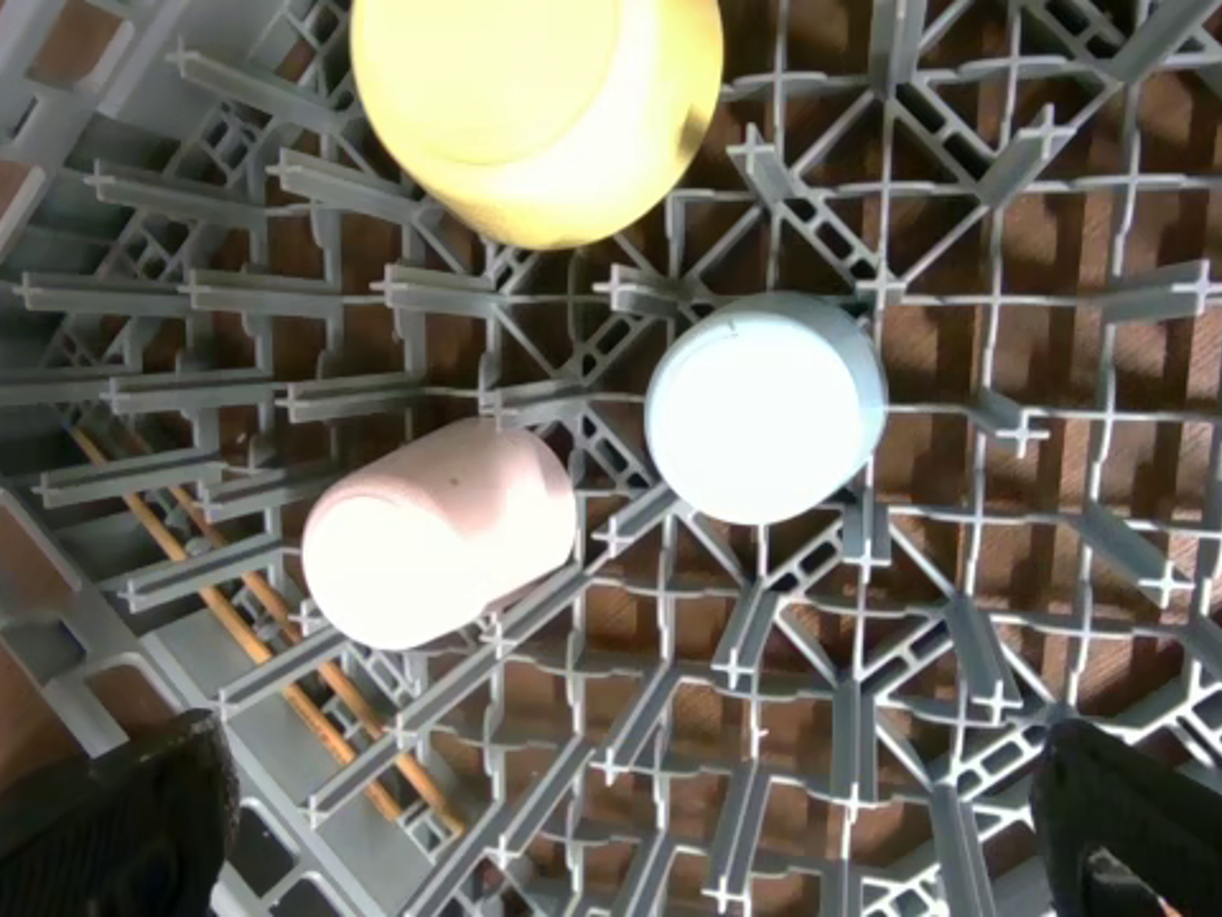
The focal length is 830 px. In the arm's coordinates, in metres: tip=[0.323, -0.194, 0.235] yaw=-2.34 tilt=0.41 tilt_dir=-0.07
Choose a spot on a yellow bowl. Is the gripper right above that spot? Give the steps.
Yellow bowl: at (540, 100)
Going straight down, the gripper lands at: (757, 526)
Error right in the picture: about -0.066 m
Error up in the picture: about 0.118 m
Picture right, in the arm's axes = (cos(yaw), sin(yaw)) = (cos(-2.34), sin(-2.34)) = (-0.696, -0.718)
Picture up, in the arm's axes = (-sin(yaw), cos(yaw)) = (0.718, -0.696)
Move = error right * picture right + error up * picture up = -0.066 * (-0.696, -0.718) + 0.118 * (0.718, -0.696) = (0.131, -0.035) m
Target = tip + move = (0.323, -0.194) + (0.131, -0.035) = (0.454, -0.229) m
Length of the move = sqrt(0.131^2 + (-0.035)^2) = 0.136 m
Lined up (within 0.02 m)? 0.136 >= 0.02, so no
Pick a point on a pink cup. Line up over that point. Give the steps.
Pink cup: at (444, 523)
Going straight down, the gripper lands at: (757, 526)
Error right in the picture: about -0.094 m
Error up in the picture: about -0.005 m
Picture right, in the arm's axes = (cos(yaw), sin(yaw)) = (cos(-2.34), sin(-2.34)) = (-0.696, -0.718)
Picture up, in the arm's axes = (-sin(yaw), cos(yaw)) = (0.718, -0.696)
Move = error right * picture right + error up * picture up = -0.094 * (-0.696, -0.718) + (-0.005) * (0.718, -0.696) = (0.062, 0.071) m
Target = tip + move = (0.323, -0.194) + (0.062, 0.071) = (0.385, -0.123) m
Length of the move = sqrt(0.062^2 + 0.071^2) = 0.094 m
Lined up before the move (within 0.02 m)? 0.094 >= 0.02, so no
